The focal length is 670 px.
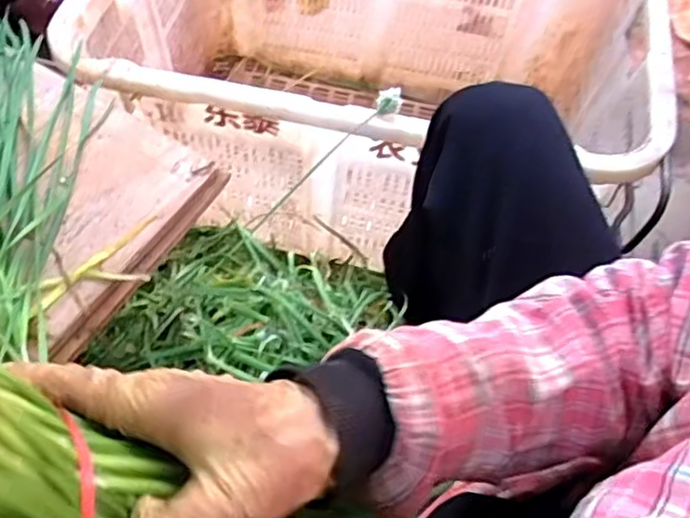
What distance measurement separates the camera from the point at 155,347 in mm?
601

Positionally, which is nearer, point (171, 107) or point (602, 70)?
point (171, 107)

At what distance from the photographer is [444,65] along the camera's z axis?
1.124 metres

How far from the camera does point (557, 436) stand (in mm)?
370

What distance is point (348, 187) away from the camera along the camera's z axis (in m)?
0.792

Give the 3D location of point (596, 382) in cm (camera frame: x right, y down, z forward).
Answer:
(12.4, 6.1, 35.7)

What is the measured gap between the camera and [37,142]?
0.577 metres

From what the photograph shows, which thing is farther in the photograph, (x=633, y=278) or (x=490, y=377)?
(x=633, y=278)

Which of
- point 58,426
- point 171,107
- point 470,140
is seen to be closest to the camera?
point 58,426

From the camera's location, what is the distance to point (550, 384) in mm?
346

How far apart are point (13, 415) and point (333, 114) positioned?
1.664 feet

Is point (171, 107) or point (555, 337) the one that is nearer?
point (555, 337)

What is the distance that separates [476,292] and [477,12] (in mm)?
598

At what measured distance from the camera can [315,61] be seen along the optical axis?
3.774 ft

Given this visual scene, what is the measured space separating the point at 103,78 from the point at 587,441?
0.560 metres

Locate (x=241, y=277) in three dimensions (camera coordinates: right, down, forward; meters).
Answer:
(-0.108, 0.019, 0.692)

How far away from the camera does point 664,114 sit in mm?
685

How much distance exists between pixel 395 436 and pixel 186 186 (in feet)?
1.094

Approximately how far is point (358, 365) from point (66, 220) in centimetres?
33.8

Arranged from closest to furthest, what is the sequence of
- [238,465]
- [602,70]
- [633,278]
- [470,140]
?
[238,465]
[633,278]
[470,140]
[602,70]

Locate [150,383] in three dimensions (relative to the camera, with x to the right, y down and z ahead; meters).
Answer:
(-0.077, 0.049, 0.261)

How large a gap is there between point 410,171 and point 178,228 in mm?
288

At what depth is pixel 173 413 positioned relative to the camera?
255 millimetres
